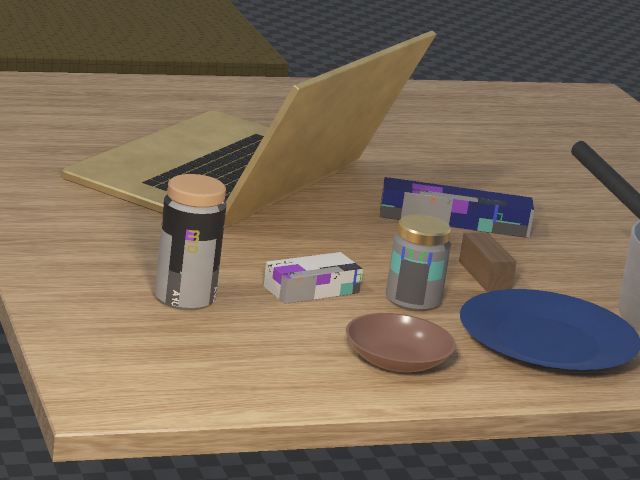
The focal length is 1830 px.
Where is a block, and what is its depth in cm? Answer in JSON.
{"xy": [487, 261], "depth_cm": 209.3}
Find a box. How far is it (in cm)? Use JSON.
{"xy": [458, 206], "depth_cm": 225.5}
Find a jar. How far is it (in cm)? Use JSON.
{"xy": [418, 263], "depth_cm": 199.3}
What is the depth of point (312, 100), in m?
2.106
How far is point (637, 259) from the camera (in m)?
2.039
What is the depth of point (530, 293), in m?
2.064
